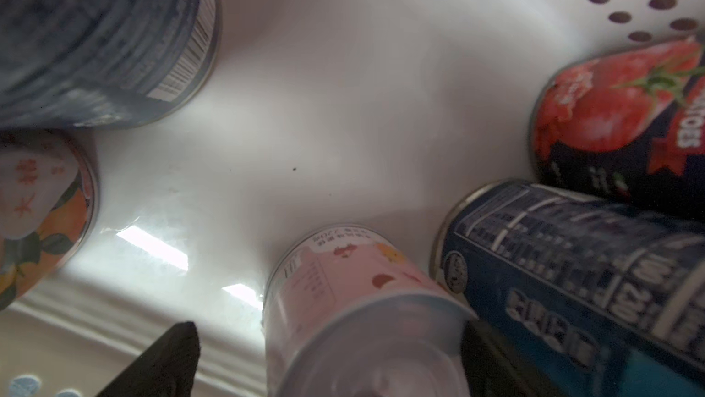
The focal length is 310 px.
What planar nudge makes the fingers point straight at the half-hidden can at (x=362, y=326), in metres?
0.010 to the right / 0.013 up
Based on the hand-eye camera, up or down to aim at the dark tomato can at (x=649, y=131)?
up
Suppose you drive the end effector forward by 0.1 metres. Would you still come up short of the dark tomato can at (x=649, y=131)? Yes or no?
No
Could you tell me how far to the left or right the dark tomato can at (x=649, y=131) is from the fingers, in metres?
0.113 to the right
